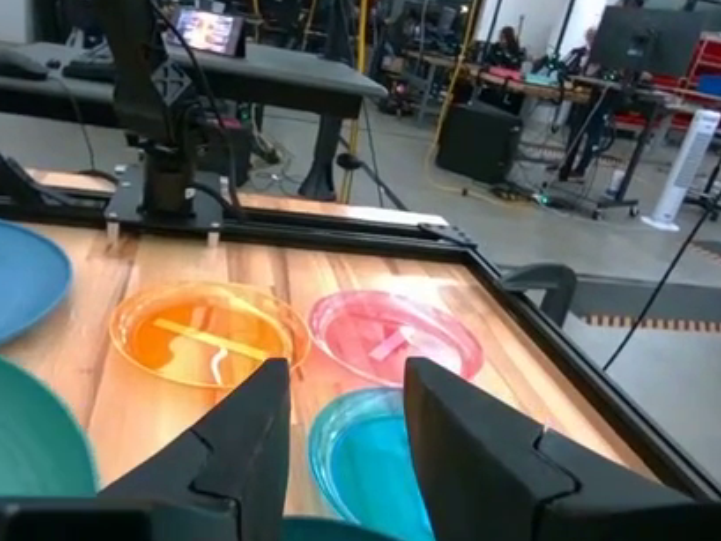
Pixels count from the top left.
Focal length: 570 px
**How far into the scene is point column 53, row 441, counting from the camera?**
Roughly 27.8 centimetres.

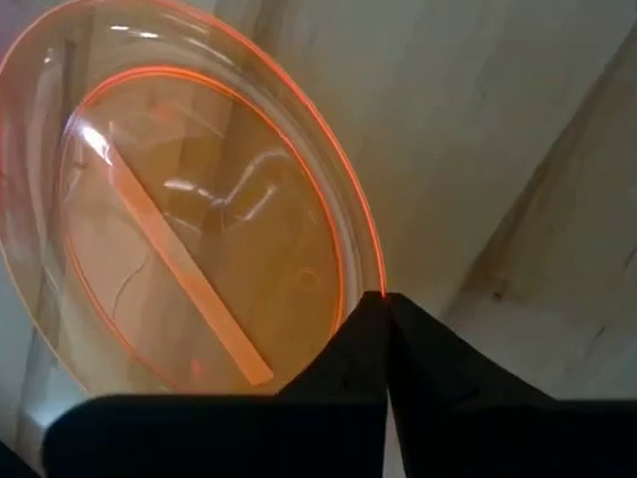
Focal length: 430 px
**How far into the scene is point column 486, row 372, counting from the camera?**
Roughly 6.4 centimetres.

